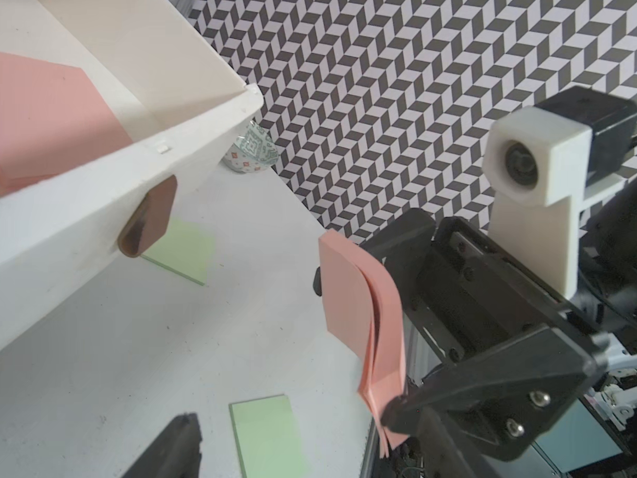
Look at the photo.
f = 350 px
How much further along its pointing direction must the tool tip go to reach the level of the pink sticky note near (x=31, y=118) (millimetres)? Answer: 114 millimetres from the fingertips.
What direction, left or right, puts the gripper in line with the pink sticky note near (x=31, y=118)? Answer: Pretty sure it's left.
